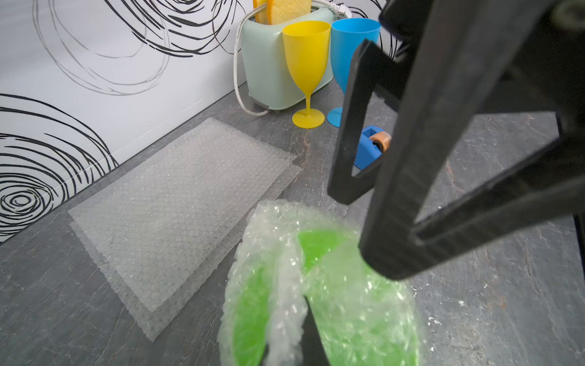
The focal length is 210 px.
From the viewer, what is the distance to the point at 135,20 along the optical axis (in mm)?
400

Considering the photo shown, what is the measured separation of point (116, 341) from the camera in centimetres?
23.7

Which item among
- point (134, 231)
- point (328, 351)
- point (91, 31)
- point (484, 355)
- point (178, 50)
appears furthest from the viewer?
point (178, 50)

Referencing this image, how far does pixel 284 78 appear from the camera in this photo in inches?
17.04

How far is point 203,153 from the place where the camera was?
42.3cm

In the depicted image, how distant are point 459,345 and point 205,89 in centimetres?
65.3

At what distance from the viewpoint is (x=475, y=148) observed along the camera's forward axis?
39.4 cm

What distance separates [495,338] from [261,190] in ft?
1.072

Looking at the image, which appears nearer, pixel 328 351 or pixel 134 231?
pixel 328 351

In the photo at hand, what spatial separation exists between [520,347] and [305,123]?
1.410ft

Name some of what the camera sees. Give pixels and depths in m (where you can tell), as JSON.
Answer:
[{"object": "tape dispenser", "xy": [368, 150]}, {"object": "yellow goblet", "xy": [306, 55], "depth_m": 0.366}, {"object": "blue goblet", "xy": [348, 41], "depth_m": 0.354}, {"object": "spare sheets", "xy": [175, 205], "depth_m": 0.342}]

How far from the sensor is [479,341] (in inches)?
8.63

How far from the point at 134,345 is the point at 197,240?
0.120 metres

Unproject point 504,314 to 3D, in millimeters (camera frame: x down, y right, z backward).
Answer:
(135, 233, -232)

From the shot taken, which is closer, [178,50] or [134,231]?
[134,231]

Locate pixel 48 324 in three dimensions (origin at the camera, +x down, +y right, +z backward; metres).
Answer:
(0.159, -0.294, -0.253)

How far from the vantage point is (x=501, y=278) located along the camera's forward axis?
0.833 feet

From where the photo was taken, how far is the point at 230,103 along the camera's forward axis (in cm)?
54.5
